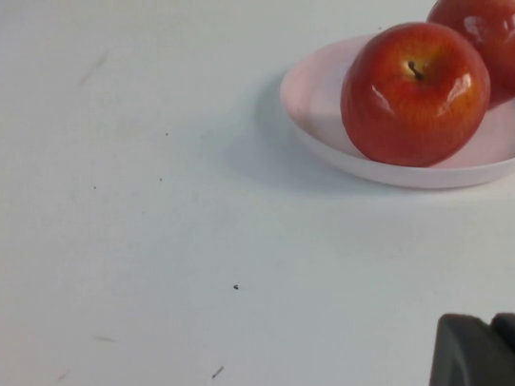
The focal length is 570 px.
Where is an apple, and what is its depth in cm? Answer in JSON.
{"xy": [414, 93], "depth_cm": 30.3}
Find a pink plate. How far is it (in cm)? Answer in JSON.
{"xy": [321, 95], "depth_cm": 42.3}
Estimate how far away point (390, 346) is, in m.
0.261
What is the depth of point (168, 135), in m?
0.408
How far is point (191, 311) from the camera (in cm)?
28.5
